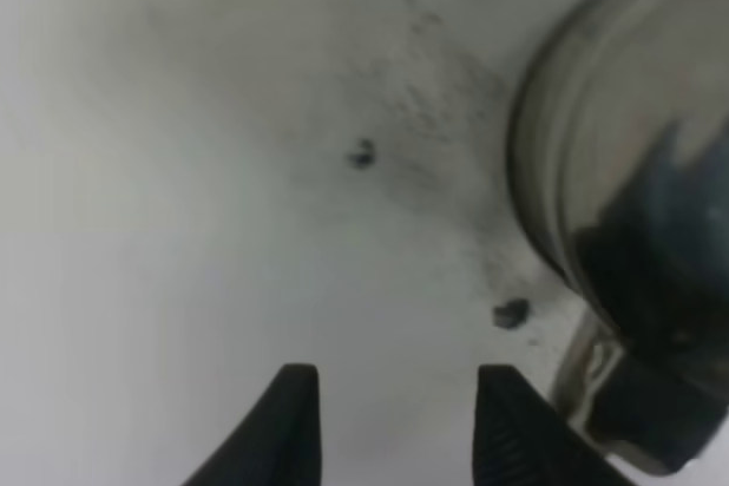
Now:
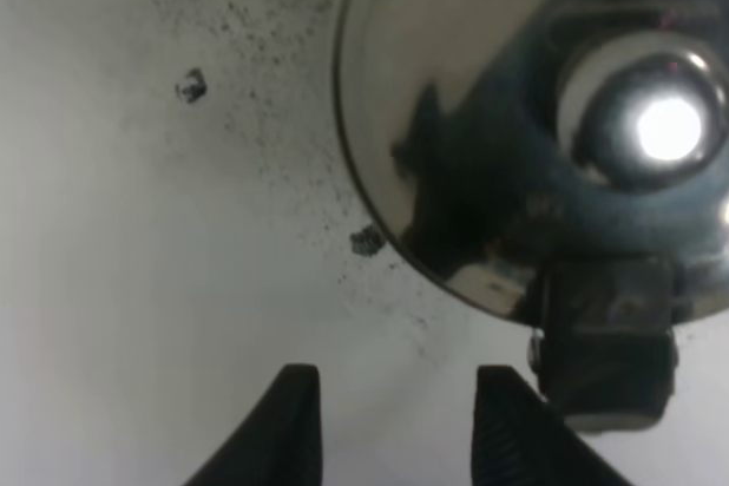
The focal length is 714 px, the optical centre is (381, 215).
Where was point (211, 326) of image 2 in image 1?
[350, 380]
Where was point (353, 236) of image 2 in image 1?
[496, 309]
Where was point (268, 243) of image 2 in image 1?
[413, 307]
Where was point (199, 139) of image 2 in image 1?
[361, 205]
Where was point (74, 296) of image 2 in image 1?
[226, 339]
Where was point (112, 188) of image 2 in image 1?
[275, 242]
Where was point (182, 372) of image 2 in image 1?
hidden
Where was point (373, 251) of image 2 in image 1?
[514, 325]
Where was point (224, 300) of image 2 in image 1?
[365, 357]
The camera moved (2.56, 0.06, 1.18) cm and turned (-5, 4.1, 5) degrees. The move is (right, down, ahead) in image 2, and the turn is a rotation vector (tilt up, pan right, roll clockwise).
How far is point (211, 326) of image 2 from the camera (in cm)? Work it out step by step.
Match in image 1: (350, 380)
Lens distortion: small
Corrected for the turn = (350, 380) rotated by (5, -4.1, -5) degrees = (311, 320)
Parallax in x = 311 - 211 = 100 px
Pixels from centre = 311 - 381 = -70 px
Depth = (focal length * move right - pixels from centre * move ahead) / parallax = (714 * 2.56 - (-70) * 1.18) / 100 = (1827.84 - (-82.6)) / 100 = 1910.44 / 100 = 19.1 cm
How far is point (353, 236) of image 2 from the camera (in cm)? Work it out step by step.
Match in image 1: (496, 309)
Lens distortion: small
Corrected for the turn = (496, 309) rotated by (5, -4.1, -5) degrees = (448, 238)
Parallax in x = 448 - 353 = 95 px
Pixels from centre = 448 - 381 = 67 px
Depth = (focal length * move right - pixels from centre * move ahead) / parallax = (714 * 2.56 - 67 * 1.18) / 95 = (1827.84 - 79.06) / 95 = 1748.78 / 95 = 18.4 cm
